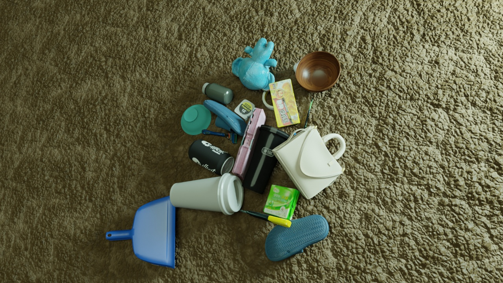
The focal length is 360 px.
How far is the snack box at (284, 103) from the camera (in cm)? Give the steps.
Edges: (279, 81), (288, 125)
Real size across the line of sight ≈ 15.3 cm
Size in pixels = √((288 − 279)² + (125 − 81)²) = 45 px
Distance from the camera = focal length × real size ÷ size in pixels = 360 × 15.3 ÷ 45 = 122.4 cm
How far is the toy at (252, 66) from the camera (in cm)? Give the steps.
Edges: (262, 37), (262, 90)
Real size across the line of sight ≈ 18.5 cm
Size in pixels = 90 − 37 = 53 px
Distance from the camera = focal length × real size ÷ size in pixels = 360 × 18.5 ÷ 53 = 125.7 cm
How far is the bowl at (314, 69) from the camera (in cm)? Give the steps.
Edges: (293, 69), (340, 69)
Real size across the line of sight ≈ 15.8 cm
Size in pixels = 340 − 293 = 47 px
Distance from the camera = focal length × real size ÷ size in pixels = 360 × 15.8 ÷ 47 = 121.0 cm
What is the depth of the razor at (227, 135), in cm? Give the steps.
Edges: (202, 130), (236, 141)
Real size across the line of sight ≈ 12.9 cm
Size in pixels = √((236 − 202)² + (141 − 130)²) = 36 px
Distance from the camera = focal length × real size ÷ size in pixels = 360 × 12.9 ÷ 36 = 129.0 cm
